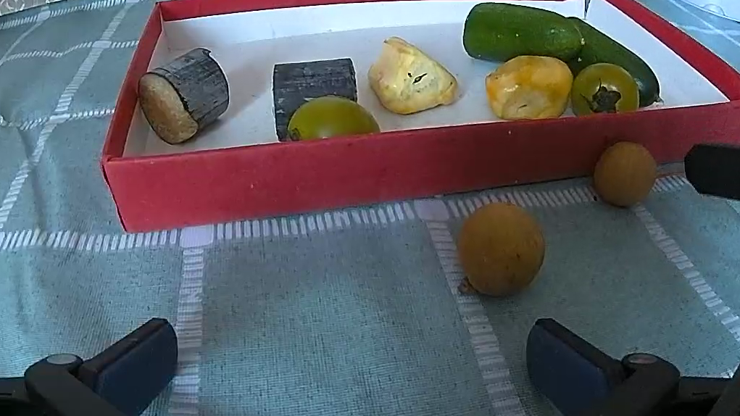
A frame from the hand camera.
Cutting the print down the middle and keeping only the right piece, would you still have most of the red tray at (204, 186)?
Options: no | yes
no

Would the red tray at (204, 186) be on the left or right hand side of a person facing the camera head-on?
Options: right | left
right

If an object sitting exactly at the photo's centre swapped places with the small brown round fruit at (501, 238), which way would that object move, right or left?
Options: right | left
right

